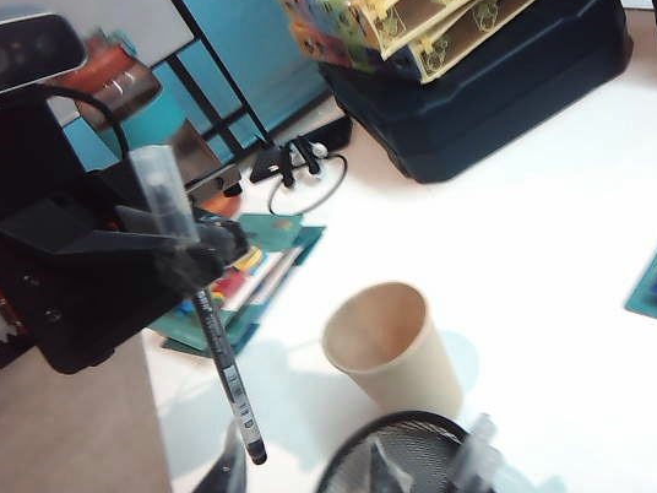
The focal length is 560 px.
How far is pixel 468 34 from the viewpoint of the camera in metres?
0.57

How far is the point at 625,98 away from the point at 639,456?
1.227 feet

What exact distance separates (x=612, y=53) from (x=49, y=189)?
0.55 metres

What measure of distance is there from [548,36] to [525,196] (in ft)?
0.54

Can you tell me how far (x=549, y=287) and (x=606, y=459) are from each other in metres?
0.14

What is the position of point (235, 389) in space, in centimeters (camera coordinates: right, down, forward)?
(-3.8, 5.8, 23.1)

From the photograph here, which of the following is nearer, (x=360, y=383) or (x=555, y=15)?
(x=360, y=383)

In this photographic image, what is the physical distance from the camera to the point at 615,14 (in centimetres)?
54.0

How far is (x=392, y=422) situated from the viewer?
28.9 centimetres

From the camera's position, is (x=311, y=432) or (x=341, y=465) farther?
(x=311, y=432)

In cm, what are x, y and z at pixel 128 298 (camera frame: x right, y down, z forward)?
(-7.1, 1.8, 20.3)

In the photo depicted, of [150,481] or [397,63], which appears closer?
[397,63]

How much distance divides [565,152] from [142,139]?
0.48m

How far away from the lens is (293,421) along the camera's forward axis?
0.46m

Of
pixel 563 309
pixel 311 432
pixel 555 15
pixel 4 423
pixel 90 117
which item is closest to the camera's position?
pixel 563 309

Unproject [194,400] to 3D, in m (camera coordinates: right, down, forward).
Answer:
(-0.126, 0.145, 0.538)

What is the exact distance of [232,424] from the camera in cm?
46.8

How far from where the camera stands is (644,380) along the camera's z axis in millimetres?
336

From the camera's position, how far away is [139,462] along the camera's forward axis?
5.410 feet

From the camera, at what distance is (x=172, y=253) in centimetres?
18.0

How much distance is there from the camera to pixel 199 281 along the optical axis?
0.599ft

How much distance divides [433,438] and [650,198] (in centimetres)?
28.9

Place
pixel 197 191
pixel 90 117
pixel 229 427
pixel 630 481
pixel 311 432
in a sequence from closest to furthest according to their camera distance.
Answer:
pixel 197 191 → pixel 630 481 → pixel 311 432 → pixel 229 427 → pixel 90 117
